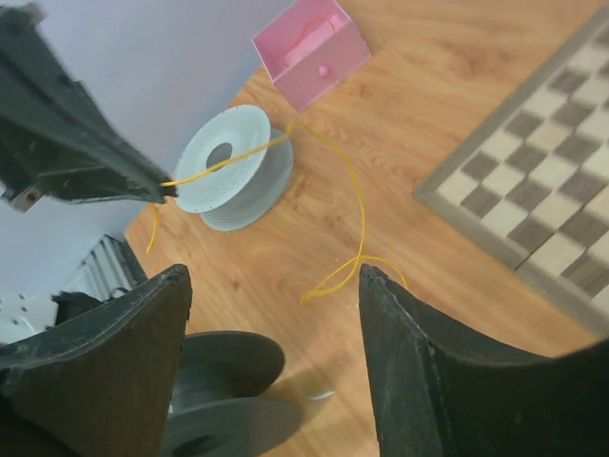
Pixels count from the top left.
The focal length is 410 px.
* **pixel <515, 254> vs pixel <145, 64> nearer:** Pixel <515, 254>.
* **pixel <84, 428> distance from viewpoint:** 0.07 m.
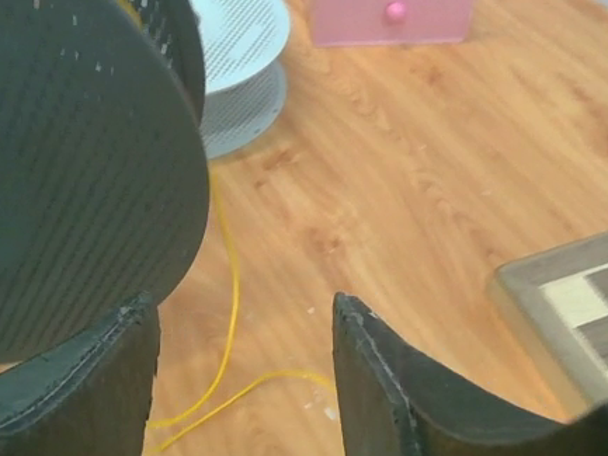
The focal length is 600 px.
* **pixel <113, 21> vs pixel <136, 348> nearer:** Pixel <136, 348>.
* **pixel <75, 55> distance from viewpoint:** 0.15 m.
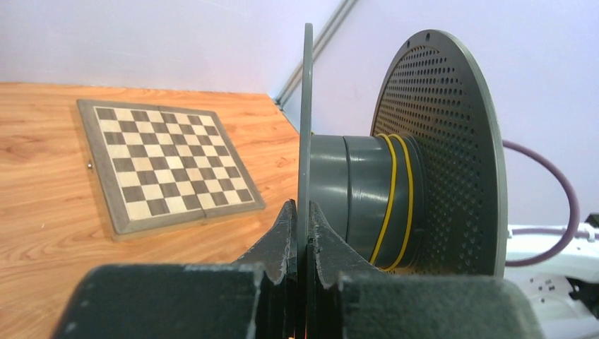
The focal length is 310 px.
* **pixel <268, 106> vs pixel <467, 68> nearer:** Pixel <467, 68>.
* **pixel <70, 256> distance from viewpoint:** 0.41 m.
